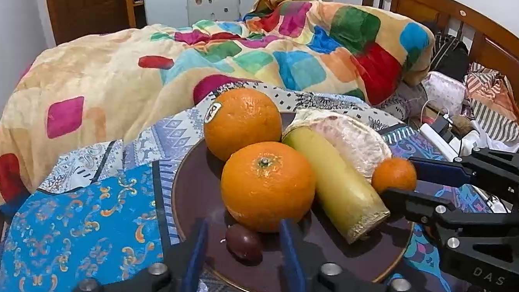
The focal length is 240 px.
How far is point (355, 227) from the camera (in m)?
0.13
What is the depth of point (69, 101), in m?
0.37
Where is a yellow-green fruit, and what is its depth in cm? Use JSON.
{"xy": [344, 194], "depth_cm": 14.6}
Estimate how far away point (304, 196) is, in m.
0.14
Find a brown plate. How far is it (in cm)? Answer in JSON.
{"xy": [196, 194], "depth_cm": 18.4}
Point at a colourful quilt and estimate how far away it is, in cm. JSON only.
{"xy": [88, 91], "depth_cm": 38.8}
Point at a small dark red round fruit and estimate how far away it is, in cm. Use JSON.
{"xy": [245, 245], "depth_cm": 13.9}
